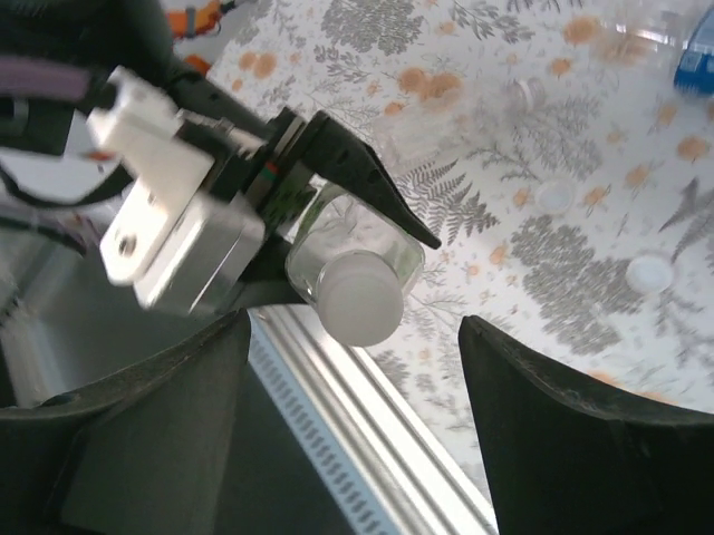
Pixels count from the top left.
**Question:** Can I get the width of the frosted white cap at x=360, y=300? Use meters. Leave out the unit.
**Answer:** 0.032

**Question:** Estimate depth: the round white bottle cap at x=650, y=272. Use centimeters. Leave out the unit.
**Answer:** 35.4

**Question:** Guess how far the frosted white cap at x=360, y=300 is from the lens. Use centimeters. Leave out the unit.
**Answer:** 16.0

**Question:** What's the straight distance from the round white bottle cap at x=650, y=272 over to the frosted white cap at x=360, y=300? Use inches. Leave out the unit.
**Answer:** 12.0

